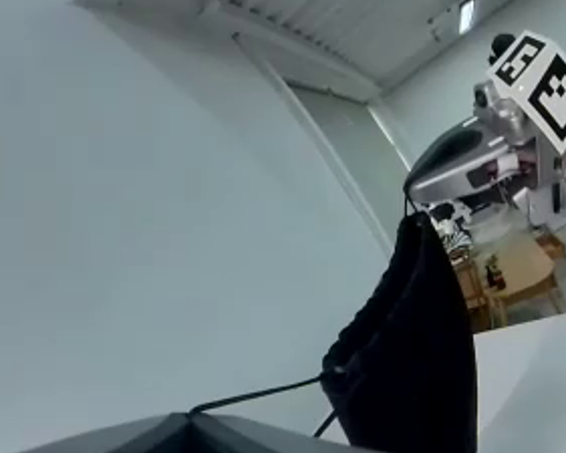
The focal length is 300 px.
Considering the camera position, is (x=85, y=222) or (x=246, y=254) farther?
(x=246, y=254)

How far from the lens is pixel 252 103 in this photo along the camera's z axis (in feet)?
4.994

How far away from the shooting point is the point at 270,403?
74.2 cm

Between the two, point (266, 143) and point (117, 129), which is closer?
point (117, 129)

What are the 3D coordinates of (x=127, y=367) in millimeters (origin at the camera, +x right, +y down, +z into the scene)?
(-302, 290, 514)

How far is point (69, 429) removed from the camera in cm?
37.4

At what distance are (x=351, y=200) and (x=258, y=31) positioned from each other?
4.457ft

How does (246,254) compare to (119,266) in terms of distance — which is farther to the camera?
(246,254)

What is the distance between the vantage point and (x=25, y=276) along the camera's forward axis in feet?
1.431

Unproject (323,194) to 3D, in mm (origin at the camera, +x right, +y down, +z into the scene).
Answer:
(205, -163, 1589)

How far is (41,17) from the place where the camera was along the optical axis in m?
0.760

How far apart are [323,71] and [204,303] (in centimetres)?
315.1

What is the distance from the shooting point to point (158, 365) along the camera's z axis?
567mm

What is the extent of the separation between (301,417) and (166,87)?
4.035ft

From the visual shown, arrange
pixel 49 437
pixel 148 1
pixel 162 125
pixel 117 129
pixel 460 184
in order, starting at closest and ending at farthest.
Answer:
pixel 460 184 → pixel 49 437 → pixel 117 129 → pixel 162 125 → pixel 148 1

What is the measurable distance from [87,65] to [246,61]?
3.845 feet

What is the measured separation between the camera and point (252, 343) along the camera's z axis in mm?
797

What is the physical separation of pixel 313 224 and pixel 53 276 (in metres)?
1.058

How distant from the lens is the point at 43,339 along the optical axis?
1.356 feet

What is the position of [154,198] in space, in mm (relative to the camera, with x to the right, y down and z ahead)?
(-344, -84, 772)

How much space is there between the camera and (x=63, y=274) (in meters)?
0.498

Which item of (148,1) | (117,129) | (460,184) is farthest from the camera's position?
(148,1)

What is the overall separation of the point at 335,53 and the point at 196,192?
3432mm
